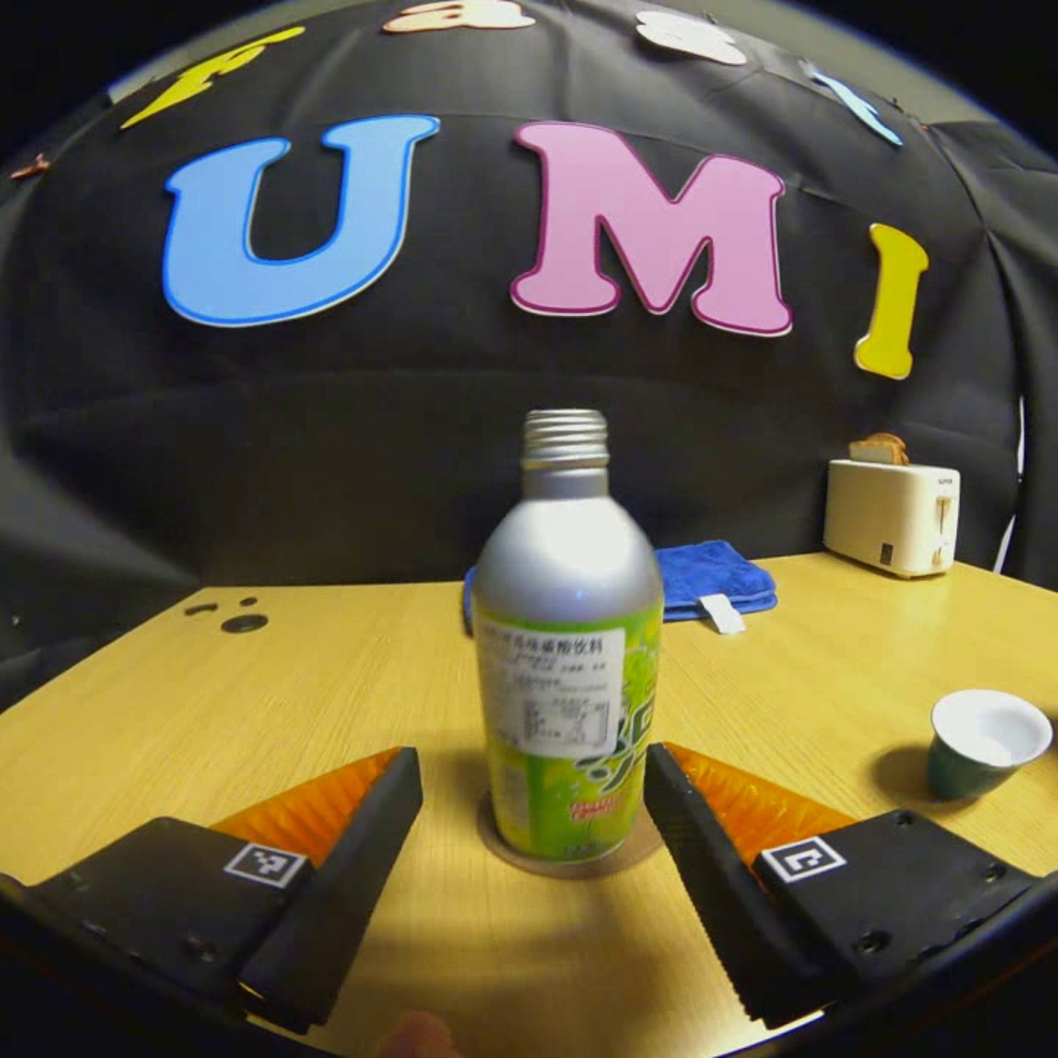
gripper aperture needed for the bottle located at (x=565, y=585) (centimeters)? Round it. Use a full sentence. A grasp on the bottle located at (x=565, y=585) requires a jaw opening of about 6 cm.
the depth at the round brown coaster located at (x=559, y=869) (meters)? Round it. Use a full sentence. The estimated depth of the round brown coaster located at (x=559, y=869) from the camera is 0.15 m.
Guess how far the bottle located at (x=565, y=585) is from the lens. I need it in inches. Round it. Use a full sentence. From the viewpoint of this photo, the bottle located at (x=565, y=585) is 5 in away.
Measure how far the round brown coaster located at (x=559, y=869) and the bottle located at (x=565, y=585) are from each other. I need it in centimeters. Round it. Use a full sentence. The actual distance between the round brown coaster located at (x=559, y=869) and the bottle located at (x=565, y=585) is close to 15 cm.
